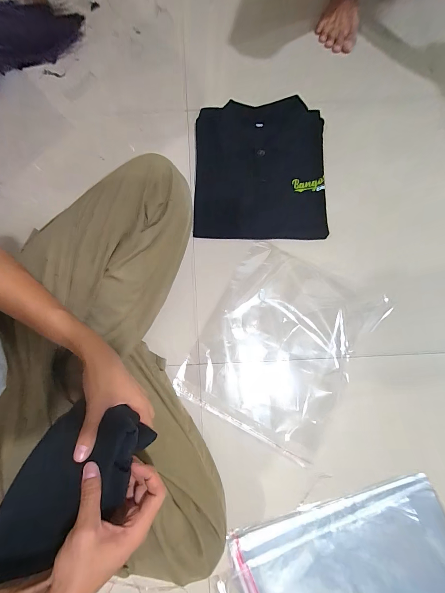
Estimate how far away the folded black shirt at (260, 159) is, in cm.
60.0
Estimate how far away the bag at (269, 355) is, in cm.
52.4
